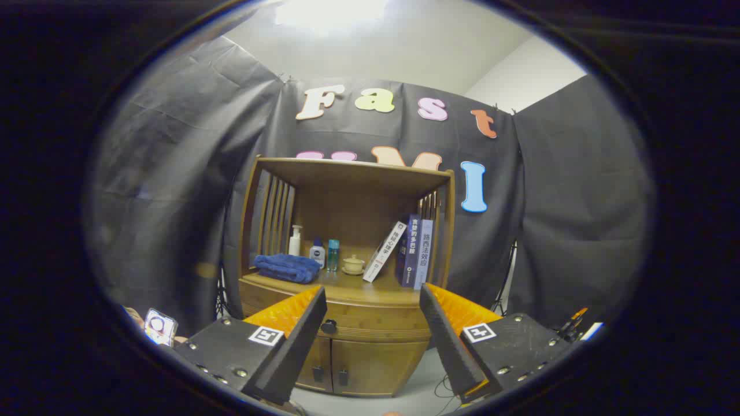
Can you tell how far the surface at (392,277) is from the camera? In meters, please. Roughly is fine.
It's roughly 0.68 meters from the lens.
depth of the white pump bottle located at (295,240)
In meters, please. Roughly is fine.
It's 0.69 meters away.
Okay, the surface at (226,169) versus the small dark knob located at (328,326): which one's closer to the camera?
The small dark knob located at (328,326) is nearer.
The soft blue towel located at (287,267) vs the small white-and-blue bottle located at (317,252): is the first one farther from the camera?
no
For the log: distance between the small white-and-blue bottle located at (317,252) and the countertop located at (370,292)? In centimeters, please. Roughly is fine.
Approximately 30 centimeters.
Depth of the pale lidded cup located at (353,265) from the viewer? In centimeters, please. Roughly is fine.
Roughly 66 centimeters from the viewpoint.
